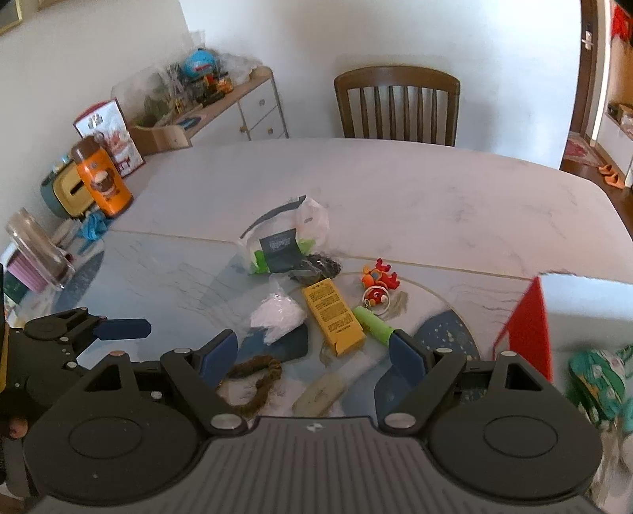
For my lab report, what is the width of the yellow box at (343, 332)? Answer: 3.2 centimetres
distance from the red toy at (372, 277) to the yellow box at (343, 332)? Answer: 8.0 centimetres
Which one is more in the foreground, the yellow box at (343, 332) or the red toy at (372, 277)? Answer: the yellow box
